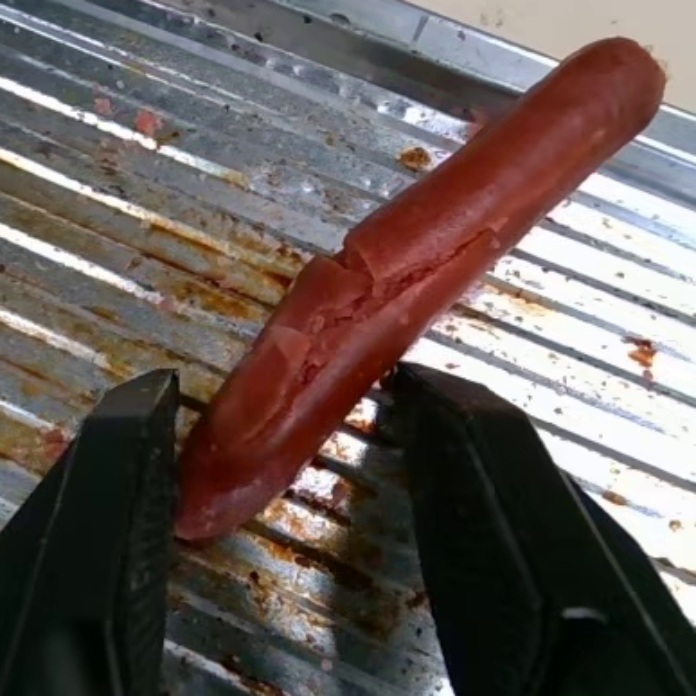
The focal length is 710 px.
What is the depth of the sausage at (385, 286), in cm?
10.6
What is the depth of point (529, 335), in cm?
11.1
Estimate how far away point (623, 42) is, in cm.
10.8
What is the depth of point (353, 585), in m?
0.10
